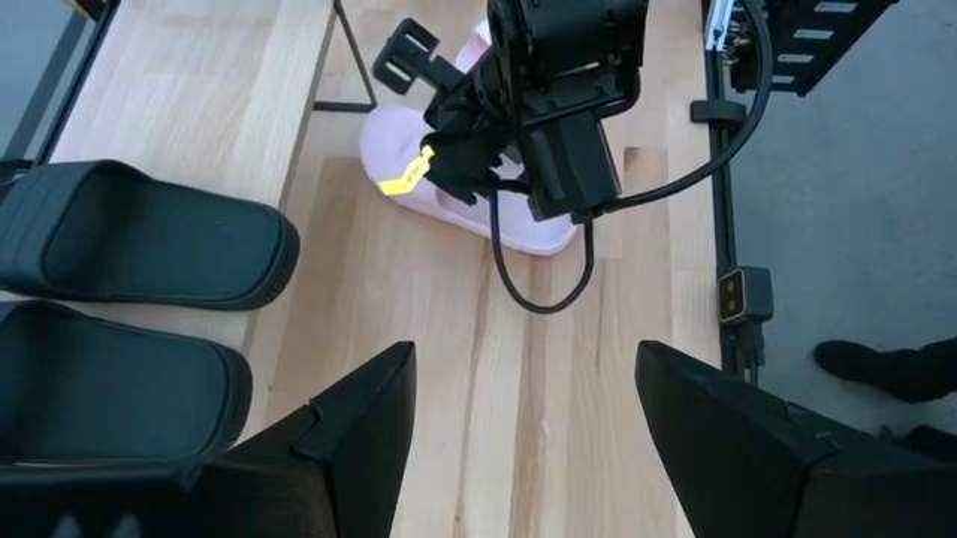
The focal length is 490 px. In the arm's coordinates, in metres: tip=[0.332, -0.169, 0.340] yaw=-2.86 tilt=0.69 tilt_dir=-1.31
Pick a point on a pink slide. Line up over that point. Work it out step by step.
Pink slide: pixel (397, 127)
Where the gripper would land: (489, 424)
Gap right in the image ≈ -0.093 m
Gap up in the image ≈ 0.287 m
Image right, in the arm's axes = (cos(yaw), sin(yaw)) = (cos(-2.86), sin(-2.86)) = (-0.961, -0.278)
Image up, in the arm's axes = (-sin(yaw), cos(yaw)) = (0.278, -0.961)
Move = gap right × image right + gap up × image up = -0.093 × (-0.961, -0.278) + 0.287 × (0.278, -0.961) = (0.169, -0.250) m
New position = tip + move = (0.332, -0.169) + (0.169, -0.250) = (0.501, -0.419) m
Distance to move = √(0.169² + (-0.250)²) = 0.302 m
Already lined up (within 0.02 m)? 0.302 ≥ 0.02, so no
